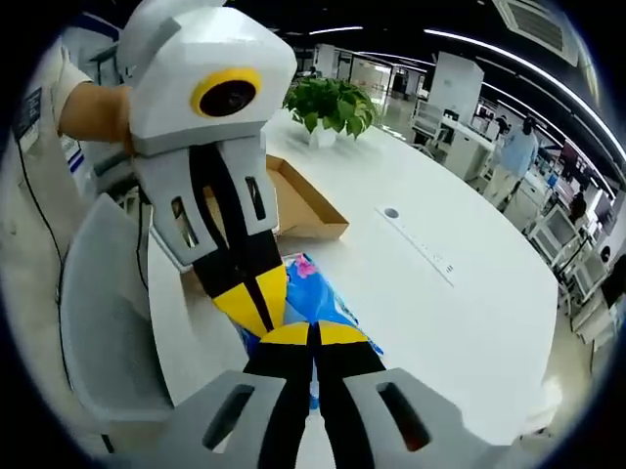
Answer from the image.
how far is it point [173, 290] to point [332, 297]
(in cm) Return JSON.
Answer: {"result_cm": 32.3}
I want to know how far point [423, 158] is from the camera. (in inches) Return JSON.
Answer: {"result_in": 33.8}
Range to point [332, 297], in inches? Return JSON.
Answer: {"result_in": 6.0}
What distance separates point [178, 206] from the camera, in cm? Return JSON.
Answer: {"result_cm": 8.9}
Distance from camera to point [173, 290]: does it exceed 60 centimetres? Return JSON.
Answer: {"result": false}
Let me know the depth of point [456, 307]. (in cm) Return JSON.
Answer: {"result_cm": 33.1}
